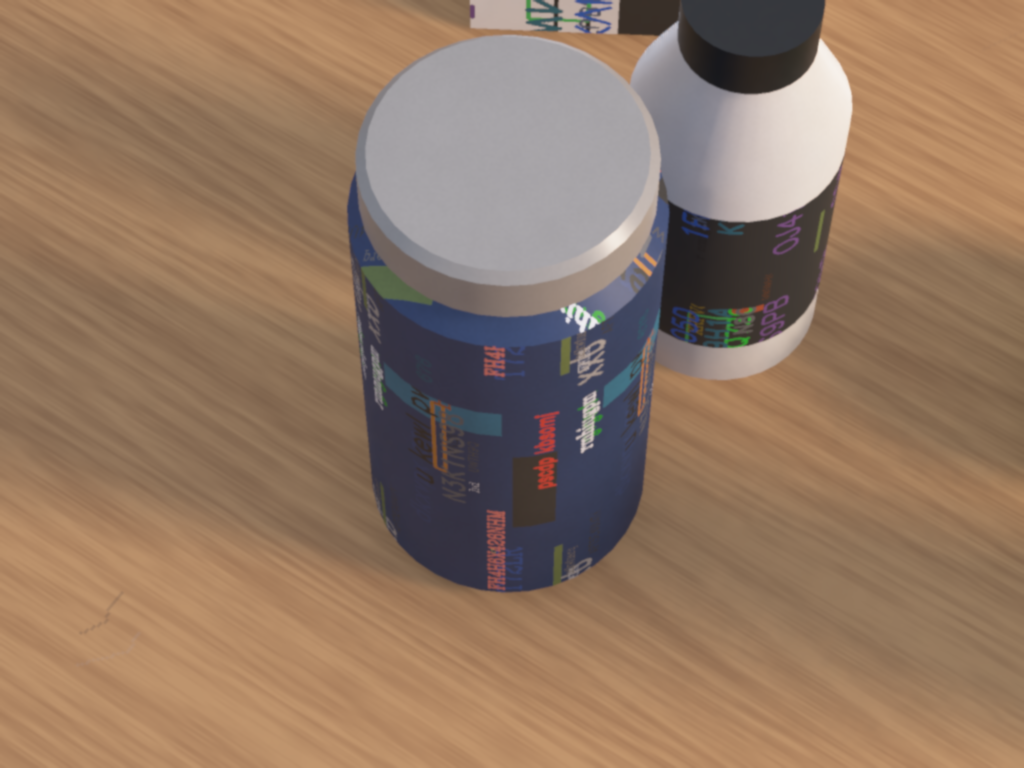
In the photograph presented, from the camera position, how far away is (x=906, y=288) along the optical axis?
0.644m

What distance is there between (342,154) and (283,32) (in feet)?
0.138

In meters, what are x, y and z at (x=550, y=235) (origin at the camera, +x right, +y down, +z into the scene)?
(0.007, -0.028, 0.491)

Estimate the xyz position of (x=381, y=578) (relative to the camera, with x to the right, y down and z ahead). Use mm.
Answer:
(-30, 45, 605)

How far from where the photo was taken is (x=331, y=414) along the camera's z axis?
626mm

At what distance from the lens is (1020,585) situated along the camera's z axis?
1.981ft

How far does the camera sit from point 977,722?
587 mm

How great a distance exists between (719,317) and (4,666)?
18.2cm

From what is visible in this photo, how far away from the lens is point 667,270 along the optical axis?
23.53 inches

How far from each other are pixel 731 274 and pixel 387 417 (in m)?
0.091

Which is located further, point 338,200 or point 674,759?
point 338,200

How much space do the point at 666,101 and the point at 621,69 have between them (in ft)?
0.391

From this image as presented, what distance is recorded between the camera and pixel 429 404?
1.739 feet

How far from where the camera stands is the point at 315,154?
664mm

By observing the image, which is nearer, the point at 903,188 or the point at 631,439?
the point at 631,439

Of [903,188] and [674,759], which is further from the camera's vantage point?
[903,188]

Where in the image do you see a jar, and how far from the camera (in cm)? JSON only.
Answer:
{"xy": [507, 307], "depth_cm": 49.5}

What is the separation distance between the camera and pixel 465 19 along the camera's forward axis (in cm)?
68.6
